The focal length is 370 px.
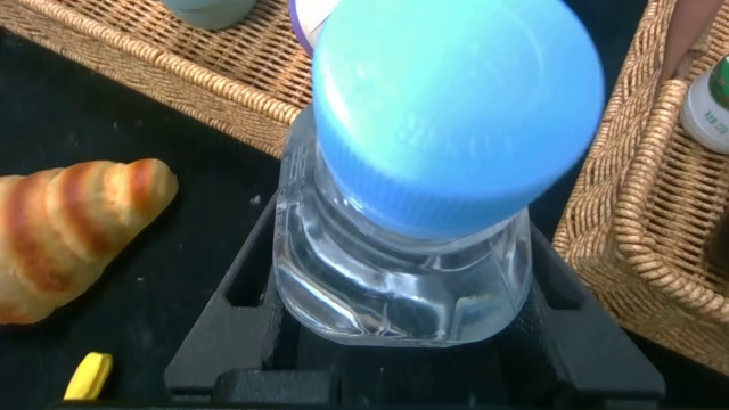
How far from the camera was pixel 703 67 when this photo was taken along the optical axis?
0.220m

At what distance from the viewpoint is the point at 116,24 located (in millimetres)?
258

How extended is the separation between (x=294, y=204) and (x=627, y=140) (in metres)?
0.165

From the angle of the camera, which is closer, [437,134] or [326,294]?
[437,134]

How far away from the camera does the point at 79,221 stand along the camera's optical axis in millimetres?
189

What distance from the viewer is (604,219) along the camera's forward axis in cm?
16.4

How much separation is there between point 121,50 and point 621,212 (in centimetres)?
23.5

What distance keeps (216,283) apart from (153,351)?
0.158ft

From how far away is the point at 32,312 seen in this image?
0.615ft

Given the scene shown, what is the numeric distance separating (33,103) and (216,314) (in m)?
0.268

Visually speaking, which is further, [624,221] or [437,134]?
[624,221]

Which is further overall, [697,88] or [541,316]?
[697,88]

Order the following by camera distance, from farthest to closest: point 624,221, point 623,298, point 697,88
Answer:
point 697,88 → point 623,298 → point 624,221

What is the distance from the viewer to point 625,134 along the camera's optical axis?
176mm

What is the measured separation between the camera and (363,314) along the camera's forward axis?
0.088 m

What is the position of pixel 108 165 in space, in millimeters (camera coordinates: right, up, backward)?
(-142, 24, -206)

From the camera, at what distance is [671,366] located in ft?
0.583

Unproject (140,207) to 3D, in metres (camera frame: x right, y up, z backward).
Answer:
(-0.124, 0.001, -0.206)

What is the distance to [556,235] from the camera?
0.199m

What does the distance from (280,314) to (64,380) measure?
7.26 inches

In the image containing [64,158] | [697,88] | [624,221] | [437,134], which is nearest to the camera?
[437,134]

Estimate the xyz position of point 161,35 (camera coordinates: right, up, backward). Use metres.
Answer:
(-0.139, 0.120, -0.253)

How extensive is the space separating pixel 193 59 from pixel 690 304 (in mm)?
288
